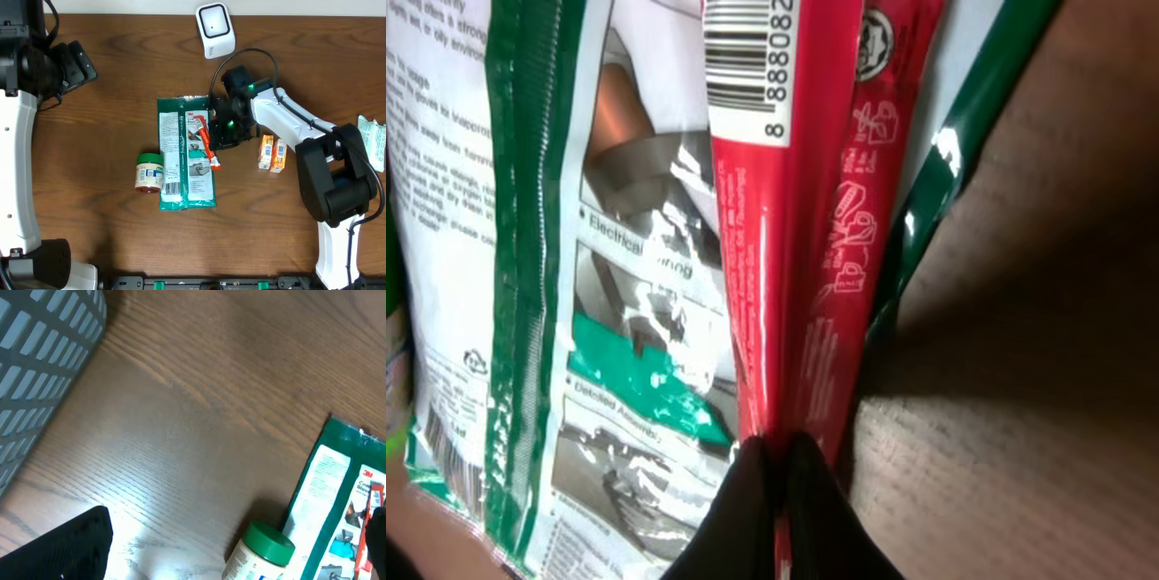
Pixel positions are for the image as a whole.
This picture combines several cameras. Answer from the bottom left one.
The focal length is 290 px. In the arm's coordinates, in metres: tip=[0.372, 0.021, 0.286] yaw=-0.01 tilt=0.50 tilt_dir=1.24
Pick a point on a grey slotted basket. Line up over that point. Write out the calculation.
Grey slotted basket: at (5, 385)
Going straight down, the gripper lands at: (197, 449)
Gap right in the image ≈ -0.149 m
Gap up in the image ≈ 0.060 m
Image right, in the arm's axes = (cos(yaw), sin(yaw)) = (cos(-0.01), sin(-0.01)) = (1.000, -0.010)
Image up, in the arm's axes = (-sin(yaw), cos(yaw)) = (0.010, 1.000)
Move = gap right × image right + gap up × image up = -0.149 × (1.000, -0.010) + 0.060 × (0.010, 1.000) = (-0.148, 0.061) m
New position = tip + move = (0.372, 0.021) + (-0.148, 0.061) = (0.224, 0.082) m
Distance to move = √((-0.148)² + 0.061²) = 0.160 m
Lined up already (within 0.02 m)? 0.160 ≥ 0.02, so no
